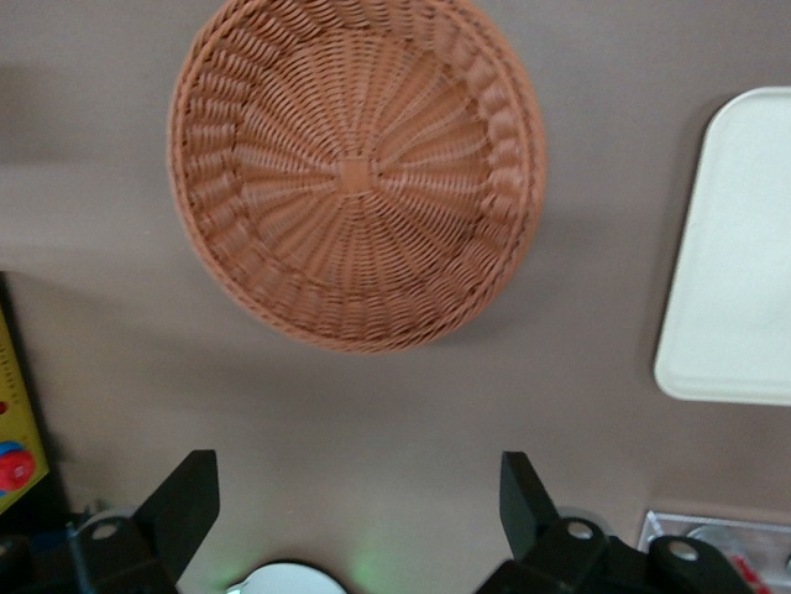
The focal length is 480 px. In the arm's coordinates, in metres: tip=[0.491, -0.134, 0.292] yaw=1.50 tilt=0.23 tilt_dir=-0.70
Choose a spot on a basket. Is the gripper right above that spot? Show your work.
Basket: at (359, 163)
Going straight down, the gripper lands at: (425, 255)
Gap right in the picture ≈ -0.055 m
Gap up in the picture ≈ 0.078 m
Picture right, in the arm's axes = (cos(yaw), sin(yaw)) = (cos(1.50), sin(1.50)) = (0.071, 0.997)
Picture up, in the arm's axes = (-sin(yaw), cos(yaw)) = (-0.997, 0.071)
Move = gap right × picture right + gap up × picture up = -0.055 × (0.071, 0.997) + 0.078 × (-0.997, 0.071) = (-0.082, -0.049) m
Goal = tip + move = (0.491, -0.134) + (-0.082, -0.049) = (0.409, -0.183) m
Distance to move = √((-0.082)² + (-0.049)²) = 0.096 m
Lined up (within 0.02 m)? 0.096 ≥ 0.02, so no
